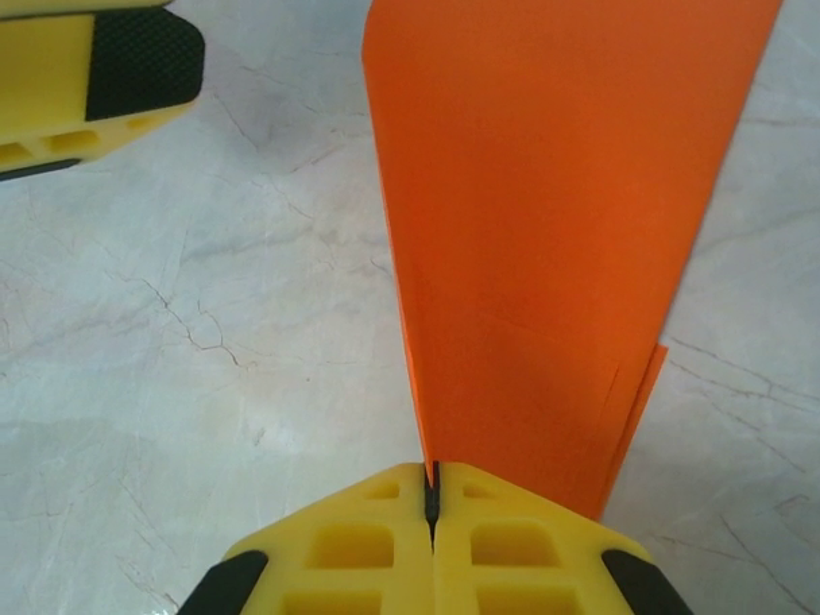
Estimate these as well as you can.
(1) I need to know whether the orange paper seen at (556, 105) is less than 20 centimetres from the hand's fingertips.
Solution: yes
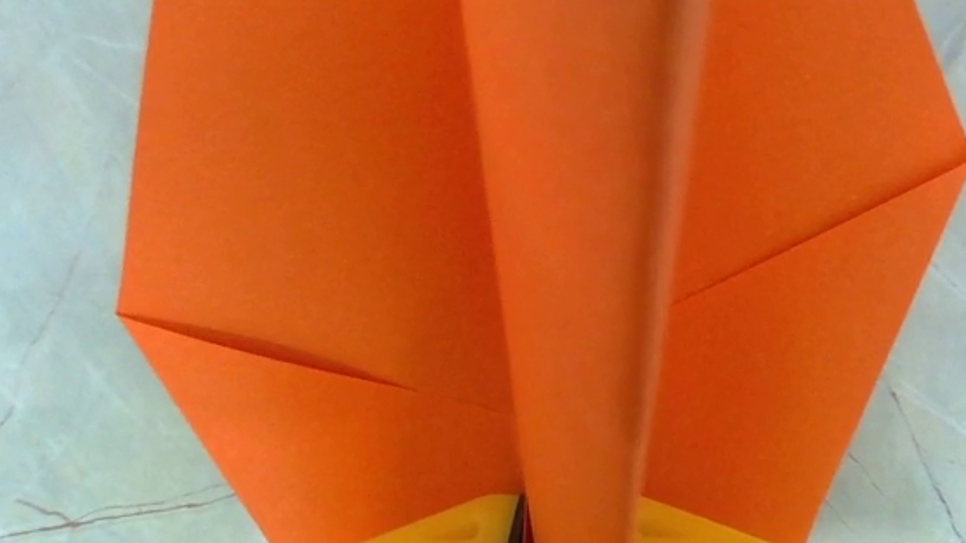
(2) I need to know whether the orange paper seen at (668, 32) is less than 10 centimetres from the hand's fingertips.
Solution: yes
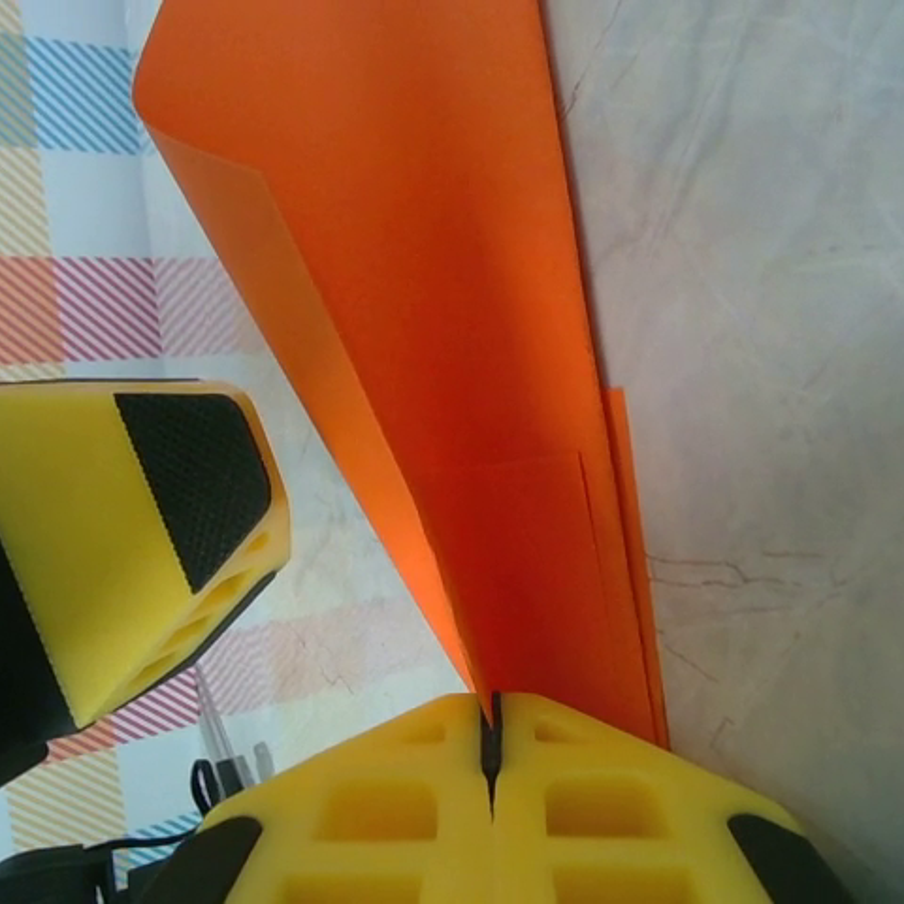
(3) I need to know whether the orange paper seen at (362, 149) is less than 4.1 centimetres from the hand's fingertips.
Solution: no
